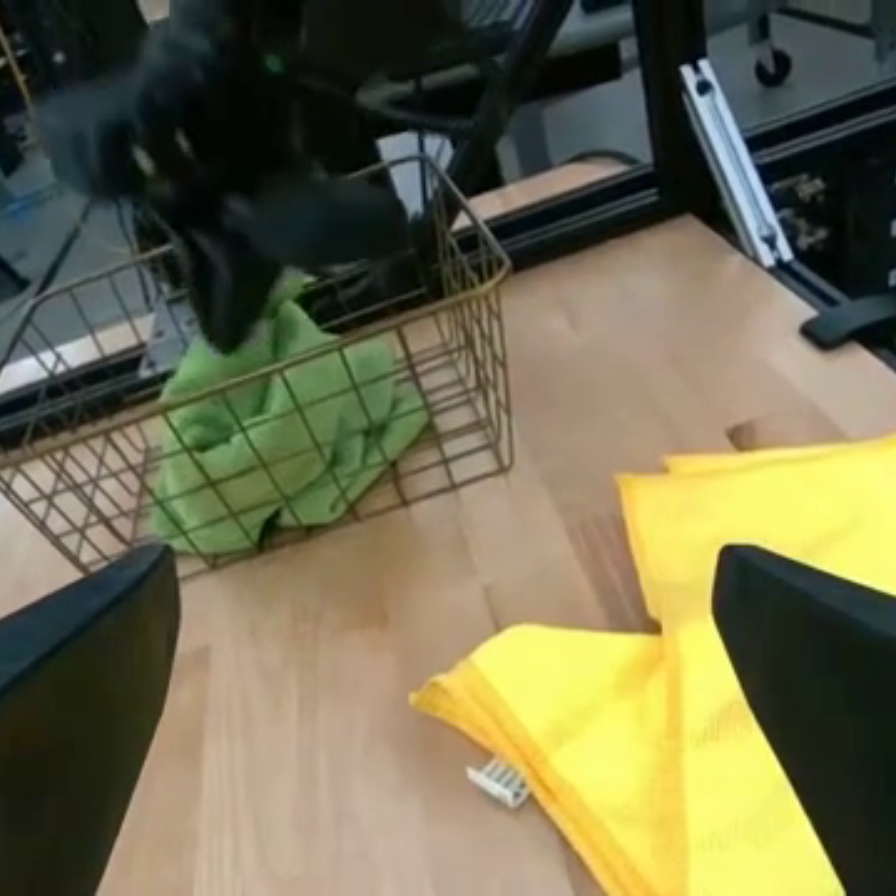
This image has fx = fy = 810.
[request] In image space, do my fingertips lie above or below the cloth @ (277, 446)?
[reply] Below.
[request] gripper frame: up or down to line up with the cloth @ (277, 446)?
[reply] Down.
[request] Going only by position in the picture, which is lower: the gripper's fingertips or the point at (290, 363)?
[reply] The gripper's fingertips.
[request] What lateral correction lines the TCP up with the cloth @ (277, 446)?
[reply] Left 0.061 meters.
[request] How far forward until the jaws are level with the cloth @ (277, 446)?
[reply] 0.296 meters.
